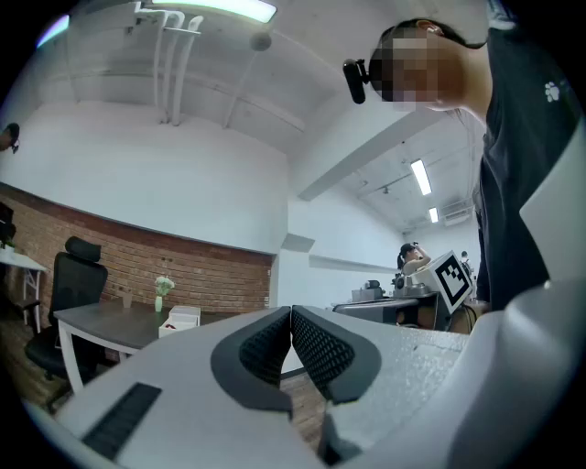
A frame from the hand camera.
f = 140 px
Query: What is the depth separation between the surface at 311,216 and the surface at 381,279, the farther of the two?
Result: About 1.16 metres.
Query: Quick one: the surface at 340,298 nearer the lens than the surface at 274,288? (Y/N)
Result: N
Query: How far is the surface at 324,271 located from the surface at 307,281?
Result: I get 0.60 metres.
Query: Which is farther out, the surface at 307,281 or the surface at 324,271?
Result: The surface at 324,271 sits farther back.
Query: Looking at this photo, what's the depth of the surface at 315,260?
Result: Somewhere near 2.10 metres.
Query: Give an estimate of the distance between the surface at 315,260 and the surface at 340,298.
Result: Estimated: 0.85 metres.
